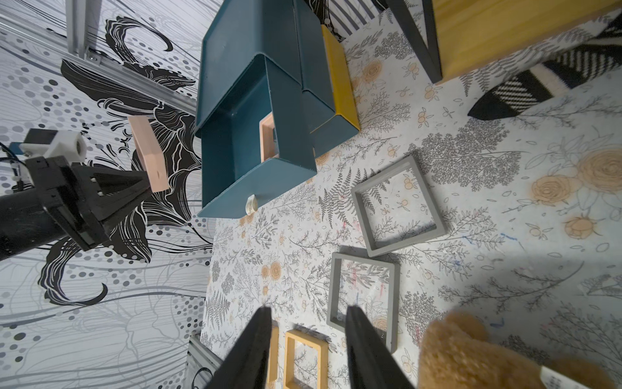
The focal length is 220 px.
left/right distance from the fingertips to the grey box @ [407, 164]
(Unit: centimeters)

That's 14.1 cm to the right.

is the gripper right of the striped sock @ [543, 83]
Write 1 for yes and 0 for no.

0

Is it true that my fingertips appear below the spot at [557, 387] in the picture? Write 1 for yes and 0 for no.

0.

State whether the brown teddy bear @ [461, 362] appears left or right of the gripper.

Hmm, right.

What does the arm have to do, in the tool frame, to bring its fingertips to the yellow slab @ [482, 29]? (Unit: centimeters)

Using the gripper's own axes, the move from the fingertips to the yellow slab @ [482, 29] is 22.6 cm to the right, 14.2 cm up and 28.3 cm forward.

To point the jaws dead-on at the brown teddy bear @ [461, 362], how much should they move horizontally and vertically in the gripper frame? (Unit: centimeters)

Move 11.5 cm to the right and 9.1 cm down.

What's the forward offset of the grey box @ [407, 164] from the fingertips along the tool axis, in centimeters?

I'd say 24.0 cm.

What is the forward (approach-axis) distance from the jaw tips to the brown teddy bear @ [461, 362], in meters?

Roughly 0.032 m ahead of the tips.

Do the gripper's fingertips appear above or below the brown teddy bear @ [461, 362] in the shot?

In the shot, the gripper's fingertips are above the brown teddy bear @ [461, 362].

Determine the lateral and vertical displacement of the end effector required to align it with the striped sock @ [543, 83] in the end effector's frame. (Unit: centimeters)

To line the gripper up with the striped sock @ [543, 83] in its own frame, it should move 23.8 cm to the right and 8.4 cm up.

